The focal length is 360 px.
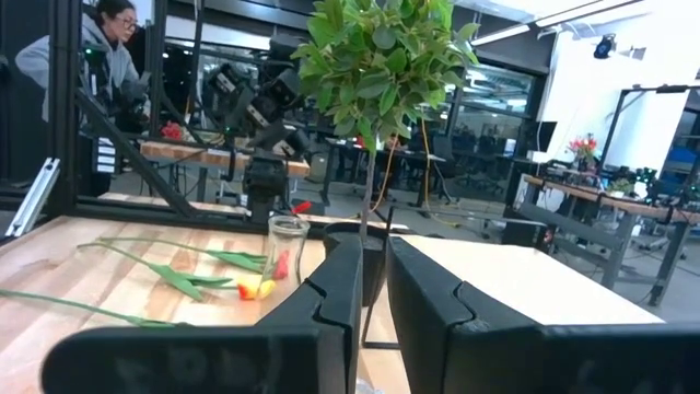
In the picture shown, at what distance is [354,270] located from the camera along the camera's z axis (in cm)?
8.1

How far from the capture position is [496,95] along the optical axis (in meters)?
4.999

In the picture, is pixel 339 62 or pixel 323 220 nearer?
pixel 339 62

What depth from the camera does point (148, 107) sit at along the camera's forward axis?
5.860 feet

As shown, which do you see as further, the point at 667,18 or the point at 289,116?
the point at 667,18

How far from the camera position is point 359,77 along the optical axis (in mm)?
427

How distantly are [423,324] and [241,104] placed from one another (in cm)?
54.4

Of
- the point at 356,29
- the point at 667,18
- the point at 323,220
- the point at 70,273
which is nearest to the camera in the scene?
the point at 356,29

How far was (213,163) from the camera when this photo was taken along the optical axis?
1.638m

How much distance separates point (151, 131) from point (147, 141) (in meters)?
0.086

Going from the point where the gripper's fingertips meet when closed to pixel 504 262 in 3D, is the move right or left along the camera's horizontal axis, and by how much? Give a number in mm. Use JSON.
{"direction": "right", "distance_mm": 155}

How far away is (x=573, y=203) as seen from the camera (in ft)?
10.004

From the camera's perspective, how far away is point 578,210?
121.24 inches

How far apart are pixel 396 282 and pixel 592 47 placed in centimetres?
586.9

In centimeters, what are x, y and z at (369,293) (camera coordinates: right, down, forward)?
(3.0, 14.3, 51.5)

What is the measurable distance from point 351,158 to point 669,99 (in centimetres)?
320.7

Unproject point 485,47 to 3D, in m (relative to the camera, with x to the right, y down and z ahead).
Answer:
(1.903, -2.045, 4.938)

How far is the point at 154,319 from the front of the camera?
418 millimetres

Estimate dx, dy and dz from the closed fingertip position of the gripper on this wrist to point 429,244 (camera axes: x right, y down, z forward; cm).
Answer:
(7.8, 3.6, 28.2)

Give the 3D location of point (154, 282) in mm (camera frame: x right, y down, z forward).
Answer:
(-271, 123, 496)

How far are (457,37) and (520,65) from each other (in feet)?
17.398

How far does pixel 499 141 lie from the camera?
4991 mm

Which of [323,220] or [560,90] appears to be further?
[560,90]

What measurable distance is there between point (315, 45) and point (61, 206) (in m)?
0.564

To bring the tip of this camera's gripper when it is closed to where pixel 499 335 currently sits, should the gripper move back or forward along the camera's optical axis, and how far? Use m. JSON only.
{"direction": "back", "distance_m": 0.064}

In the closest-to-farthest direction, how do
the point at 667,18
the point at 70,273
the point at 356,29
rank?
1. the point at 356,29
2. the point at 70,273
3. the point at 667,18

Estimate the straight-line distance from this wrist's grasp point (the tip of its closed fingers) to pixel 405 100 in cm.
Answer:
35.9
